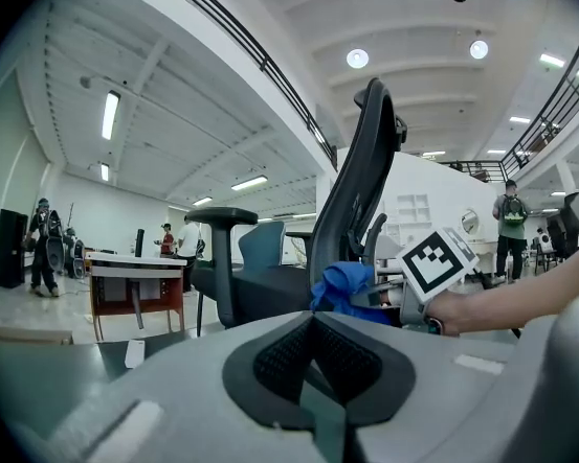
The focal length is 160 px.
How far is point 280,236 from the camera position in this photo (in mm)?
1149

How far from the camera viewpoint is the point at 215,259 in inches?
13.64

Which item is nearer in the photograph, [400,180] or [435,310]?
[435,310]

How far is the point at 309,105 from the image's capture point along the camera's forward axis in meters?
3.629

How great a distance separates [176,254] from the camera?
316.8 centimetres

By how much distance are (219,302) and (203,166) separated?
4.127 meters

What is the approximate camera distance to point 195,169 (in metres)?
3.732

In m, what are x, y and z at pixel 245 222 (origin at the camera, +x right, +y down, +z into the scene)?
(-0.098, -0.021, 0.352)

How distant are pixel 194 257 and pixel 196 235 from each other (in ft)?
1.609

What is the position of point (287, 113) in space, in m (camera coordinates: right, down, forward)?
(-0.070, -1.763, 2.065)

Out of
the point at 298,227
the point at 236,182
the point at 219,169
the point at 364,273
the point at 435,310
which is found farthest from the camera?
the point at 298,227

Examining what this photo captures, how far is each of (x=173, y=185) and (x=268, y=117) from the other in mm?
4304

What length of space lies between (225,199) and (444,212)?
21.642 feet

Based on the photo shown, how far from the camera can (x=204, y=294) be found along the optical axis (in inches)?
17.56

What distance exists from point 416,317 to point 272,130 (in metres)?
2.844

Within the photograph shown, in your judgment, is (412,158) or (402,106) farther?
(402,106)

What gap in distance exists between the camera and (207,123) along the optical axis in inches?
89.33

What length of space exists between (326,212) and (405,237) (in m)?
3.438

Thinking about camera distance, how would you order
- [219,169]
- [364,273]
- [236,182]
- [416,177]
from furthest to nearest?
[236,182] > [219,169] > [416,177] > [364,273]

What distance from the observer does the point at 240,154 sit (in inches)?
113.54

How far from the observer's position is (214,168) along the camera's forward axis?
3.410 m

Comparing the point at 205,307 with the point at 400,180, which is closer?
the point at 205,307

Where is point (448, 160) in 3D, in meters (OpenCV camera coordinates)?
(8.015, -3.815, 5.384)
